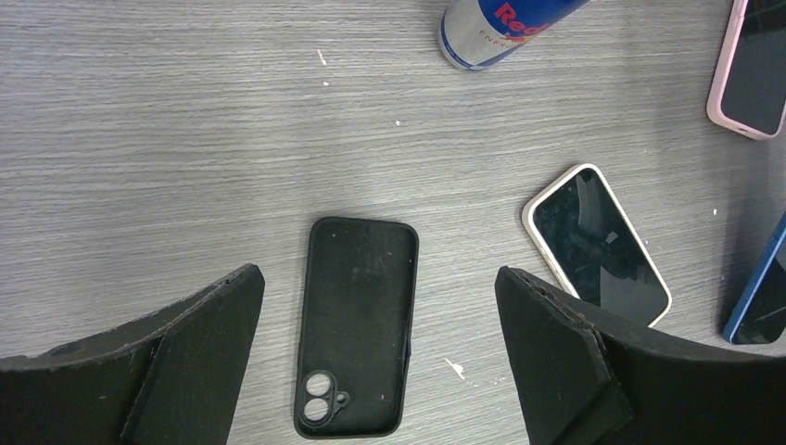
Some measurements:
Is the empty case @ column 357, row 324 inside 30 centimeters of the manipulator's finger tips? True or false?
true

